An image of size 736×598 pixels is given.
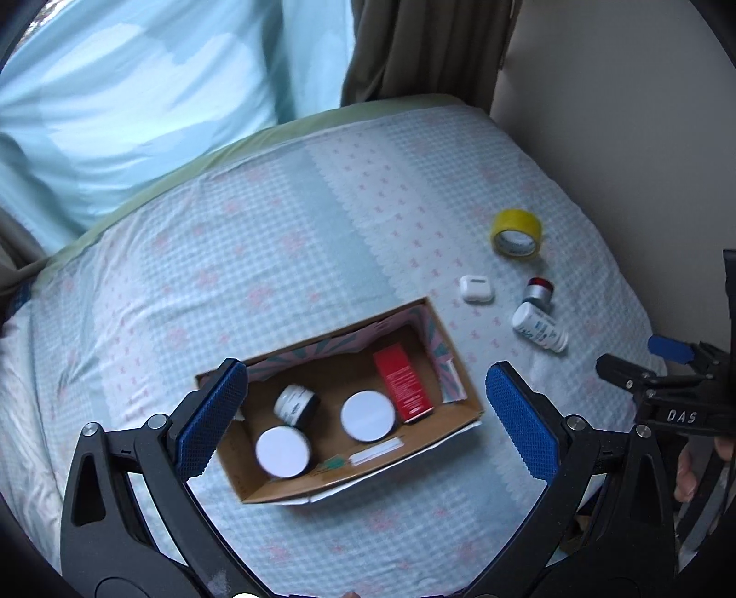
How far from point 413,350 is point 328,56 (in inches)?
33.87

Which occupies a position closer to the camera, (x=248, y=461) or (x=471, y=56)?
(x=248, y=461)

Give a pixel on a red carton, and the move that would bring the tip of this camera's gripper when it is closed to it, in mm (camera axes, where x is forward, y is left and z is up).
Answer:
(403, 384), offset (231, -47, -103)

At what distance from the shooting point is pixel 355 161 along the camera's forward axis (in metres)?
0.563

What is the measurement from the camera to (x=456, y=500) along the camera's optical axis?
321 mm

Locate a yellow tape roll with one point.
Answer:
[516,232]

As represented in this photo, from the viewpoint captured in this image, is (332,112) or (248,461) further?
(332,112)

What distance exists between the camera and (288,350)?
1.051ft

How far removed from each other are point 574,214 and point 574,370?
0.381 m

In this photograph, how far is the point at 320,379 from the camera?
0.394 m

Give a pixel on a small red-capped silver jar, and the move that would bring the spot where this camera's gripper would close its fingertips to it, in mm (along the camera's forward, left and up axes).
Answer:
[538,291], offset (287, -287, 18)

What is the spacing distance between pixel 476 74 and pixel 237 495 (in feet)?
3.727

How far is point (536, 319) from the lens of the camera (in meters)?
0.399

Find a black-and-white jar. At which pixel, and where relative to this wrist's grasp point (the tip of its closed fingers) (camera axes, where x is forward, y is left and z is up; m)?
[297, 405], offset (0.200, 0.091, -0.124)

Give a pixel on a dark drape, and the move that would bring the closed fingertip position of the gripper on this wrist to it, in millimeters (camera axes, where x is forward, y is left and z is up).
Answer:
[414,51], offset (436, -124, 650)

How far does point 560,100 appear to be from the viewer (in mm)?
543

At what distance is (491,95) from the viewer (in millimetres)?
741

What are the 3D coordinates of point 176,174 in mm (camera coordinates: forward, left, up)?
(548, 475, 266)

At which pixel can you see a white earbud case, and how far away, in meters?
[476,289], 0.445 meters

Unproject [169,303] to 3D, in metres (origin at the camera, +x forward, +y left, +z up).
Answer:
(0.423, 0.360, -0.040)

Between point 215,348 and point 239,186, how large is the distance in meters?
0.334

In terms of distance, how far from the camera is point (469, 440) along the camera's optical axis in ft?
1.194

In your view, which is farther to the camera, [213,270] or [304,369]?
[213,270]
